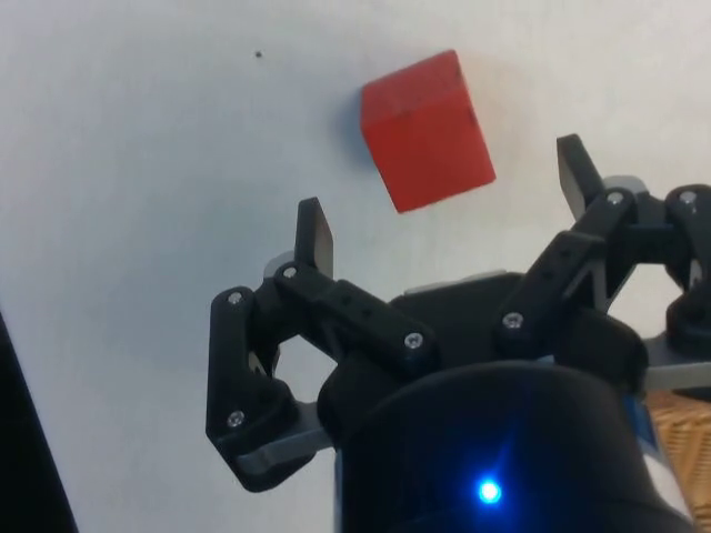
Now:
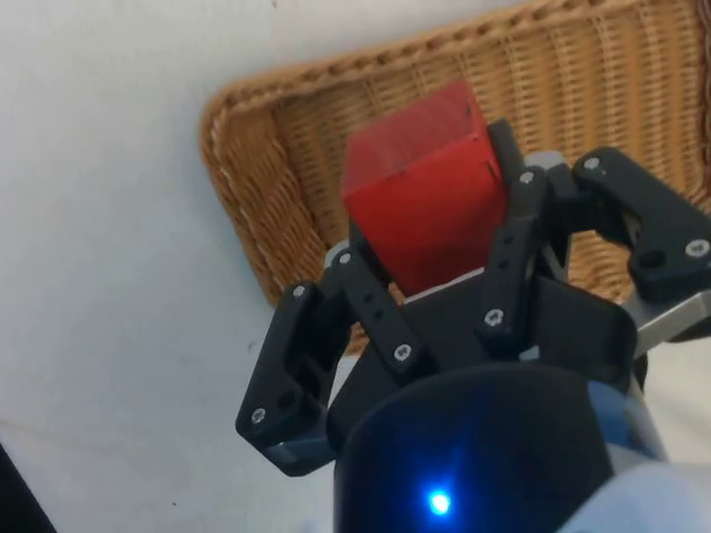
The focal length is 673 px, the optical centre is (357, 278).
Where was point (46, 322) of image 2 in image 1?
[176, 501]
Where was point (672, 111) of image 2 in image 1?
out of view
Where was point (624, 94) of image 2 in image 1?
out of view
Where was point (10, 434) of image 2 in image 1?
out of view
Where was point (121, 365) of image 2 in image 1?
out of view
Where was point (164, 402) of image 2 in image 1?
out of view
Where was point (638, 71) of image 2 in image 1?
out of view
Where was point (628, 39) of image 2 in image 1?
out of view
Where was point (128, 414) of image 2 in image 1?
out of view
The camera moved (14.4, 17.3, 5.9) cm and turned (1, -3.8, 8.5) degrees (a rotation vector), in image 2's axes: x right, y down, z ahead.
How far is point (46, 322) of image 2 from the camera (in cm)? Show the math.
Same point in image 1: (176, 501)
Lens distortion: small
With the camera's turn undone = (176, 501) rotated by (-1, 3.8, -8.5) degrees = (257, 532)
Parallax in x = 257 − 46 = 211 px
Pixels from centre = 257 − 357 = -100 px
Depth = (focal length × move right − pixels from centre × move ahead) / parallax = (673 × 14.4 − (-100) × 5.9) / 211 = (9691.2 − (-590)) / 211 = 10281.2 / 211 = 48.7 cm
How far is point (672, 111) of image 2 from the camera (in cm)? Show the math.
Same point in image 1: out of view, so can't triangulate
Depth ≈ 38.9 cm
